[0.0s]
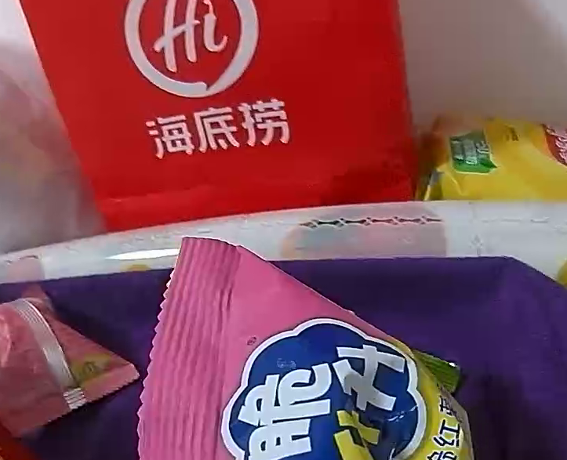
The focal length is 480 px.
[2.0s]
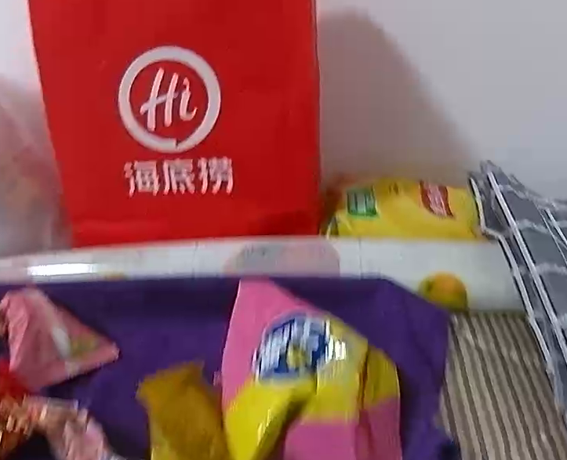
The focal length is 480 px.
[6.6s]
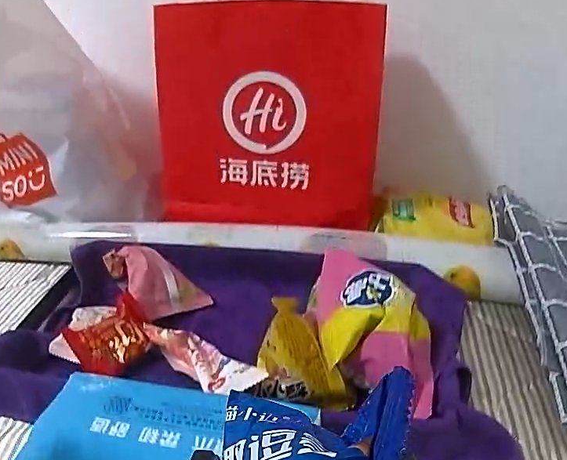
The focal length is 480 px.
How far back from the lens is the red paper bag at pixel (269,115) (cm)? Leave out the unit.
47.1
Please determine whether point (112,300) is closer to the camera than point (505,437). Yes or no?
No.
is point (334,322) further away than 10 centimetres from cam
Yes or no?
Yes.
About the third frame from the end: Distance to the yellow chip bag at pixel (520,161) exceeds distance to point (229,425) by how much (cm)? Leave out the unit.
19.7
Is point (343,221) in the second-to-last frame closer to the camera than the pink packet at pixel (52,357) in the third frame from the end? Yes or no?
No.
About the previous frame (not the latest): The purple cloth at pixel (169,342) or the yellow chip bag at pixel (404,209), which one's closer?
purple cloth
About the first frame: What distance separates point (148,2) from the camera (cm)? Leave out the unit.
25.2
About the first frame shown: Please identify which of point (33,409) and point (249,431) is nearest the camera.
point (249,431)
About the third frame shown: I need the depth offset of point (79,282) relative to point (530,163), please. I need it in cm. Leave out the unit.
-13.8
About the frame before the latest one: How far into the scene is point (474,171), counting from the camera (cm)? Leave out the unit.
48.7
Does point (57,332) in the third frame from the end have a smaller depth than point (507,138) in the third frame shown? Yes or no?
Yes.
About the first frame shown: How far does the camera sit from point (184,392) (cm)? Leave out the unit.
8.6
